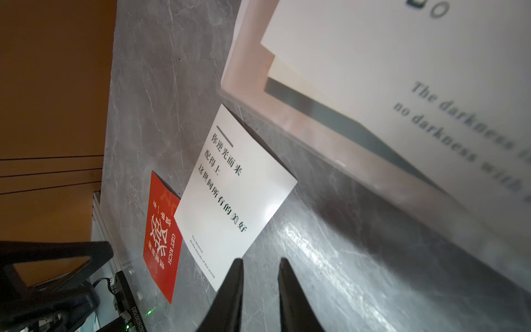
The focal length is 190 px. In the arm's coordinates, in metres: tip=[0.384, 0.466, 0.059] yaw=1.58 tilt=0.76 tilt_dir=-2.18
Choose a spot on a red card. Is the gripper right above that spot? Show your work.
Red card: pixel (163, 241)
Where the gripper would land: (297, 239)
Gap right in the image ~ -0.193 m
Gap up in the image ~ -0.057 m
Image right, in the arm's axes = (cos(yaw), sin(yaw)) = (cos(1.58), sin(1.58)) = (-0.009, 1.000)
Image up, in the arm's axes = (-sin(yaw), cos(yaw)) = (-1.000, -0.009)
Move = gap right * image right + gap up * image up = -0.193 * (-0.009, 1.000) + (-0.057) * (-1.000, -0.009) = (0.059, -0.192) m
New position = tip + move = (0.384, 0.466) + (0.059, -0.192) = (0.443, 0.274) m
Distance to move = sqrt(0.059**2 + (-0.192)**2) = 0.201 m
Lined up (within 0.02 m)? 0.201 >= 0.02, so no
